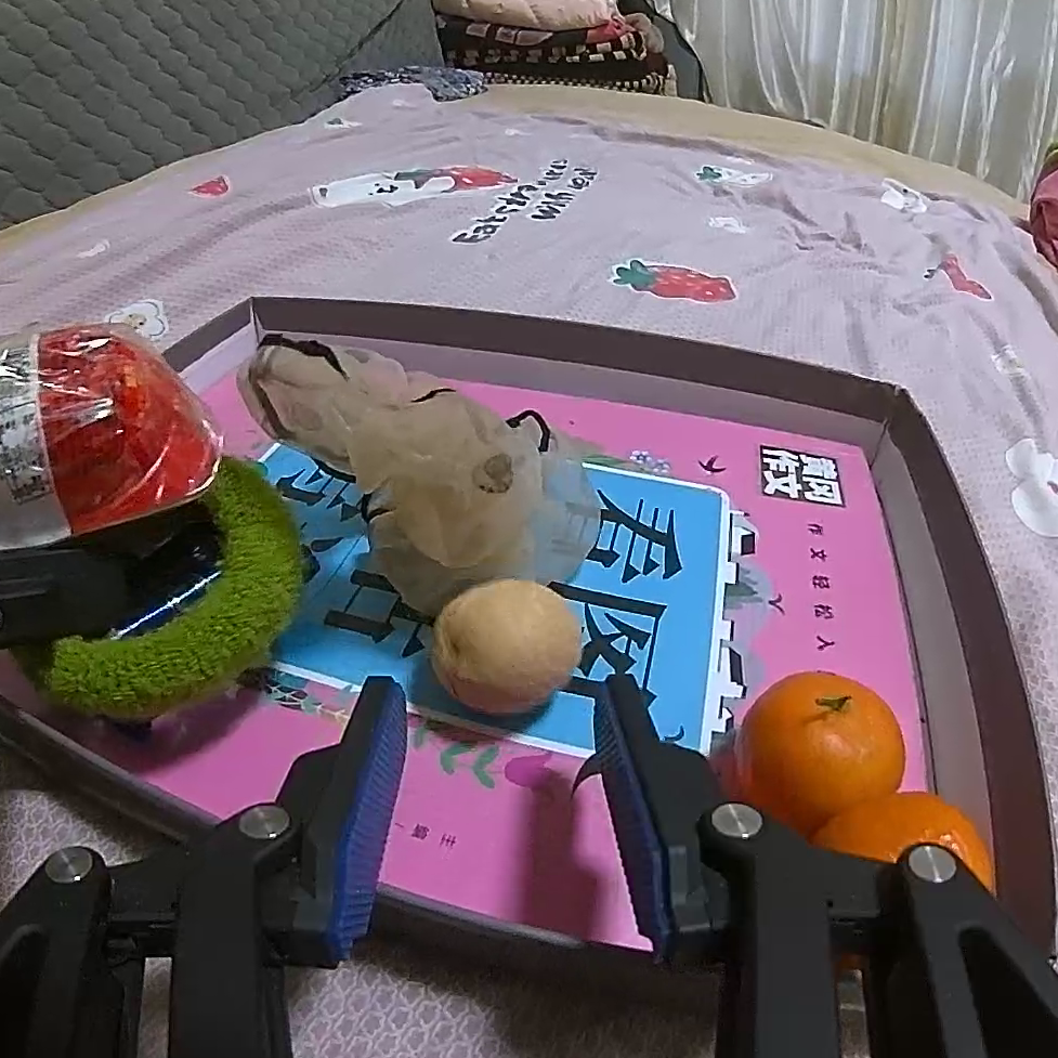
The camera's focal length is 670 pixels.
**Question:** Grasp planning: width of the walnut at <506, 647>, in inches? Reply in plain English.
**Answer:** In reality, the walnut at <506, 647> is 1.3 in wide.

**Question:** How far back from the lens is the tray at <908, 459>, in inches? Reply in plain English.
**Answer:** The tray at <908, 459> has a depth from the camera of 8.5 in.

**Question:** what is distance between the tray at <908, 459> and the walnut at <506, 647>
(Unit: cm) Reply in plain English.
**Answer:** Going straight from the tray at <908, 459> to the walnut at <506, 647> covers 17.8 cm.

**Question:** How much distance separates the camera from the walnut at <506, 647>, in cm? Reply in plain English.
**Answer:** The depth of the walnut at <506, 647> is 13.7 cm.

